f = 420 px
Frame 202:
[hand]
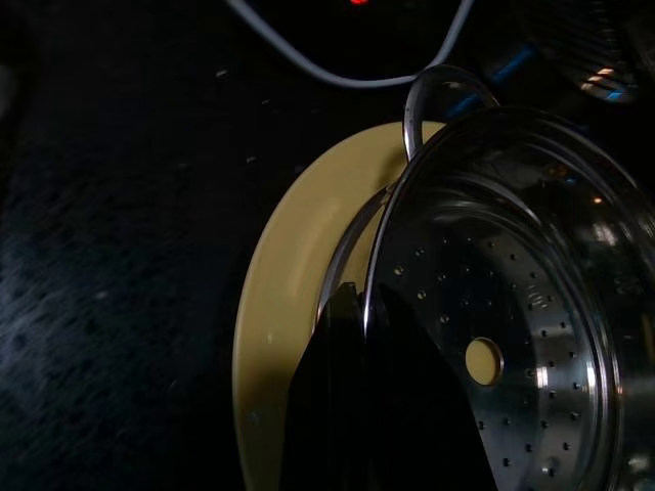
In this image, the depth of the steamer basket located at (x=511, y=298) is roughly 0.190 meters.
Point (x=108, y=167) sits 0.147 meters from the camera.
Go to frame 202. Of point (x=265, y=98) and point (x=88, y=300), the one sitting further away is point (x=265, y=98).
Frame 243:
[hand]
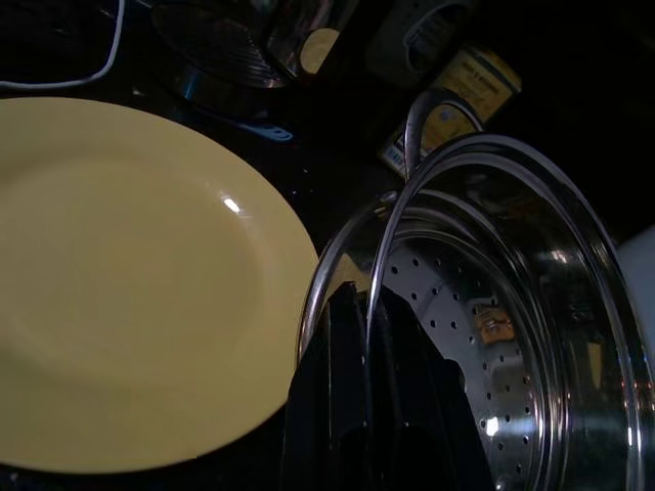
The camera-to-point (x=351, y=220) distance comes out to 0.120 meters.
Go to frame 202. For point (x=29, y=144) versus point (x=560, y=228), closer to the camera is point (x=29, y=144).
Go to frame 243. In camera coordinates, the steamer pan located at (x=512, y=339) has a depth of 0.192 meters.
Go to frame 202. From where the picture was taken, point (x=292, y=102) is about 0.191 meters away.
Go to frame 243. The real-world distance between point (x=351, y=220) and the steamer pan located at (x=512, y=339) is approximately 0.118 meters.
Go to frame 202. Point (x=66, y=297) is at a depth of 0.130 meters.
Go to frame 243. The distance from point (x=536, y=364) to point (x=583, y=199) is 0.077 meters.
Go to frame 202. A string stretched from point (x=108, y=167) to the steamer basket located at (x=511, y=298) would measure 0.175 meters.
